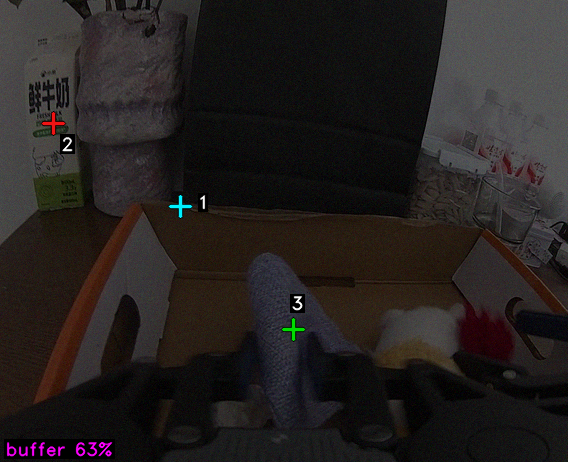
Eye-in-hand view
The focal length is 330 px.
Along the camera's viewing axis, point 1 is 24.7 centimetres out.
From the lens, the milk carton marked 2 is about 31.4 centimetres away.
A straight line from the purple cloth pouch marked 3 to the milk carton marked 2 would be 38.4 centimetres long.
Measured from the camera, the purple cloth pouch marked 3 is 13.6 centimetres away.
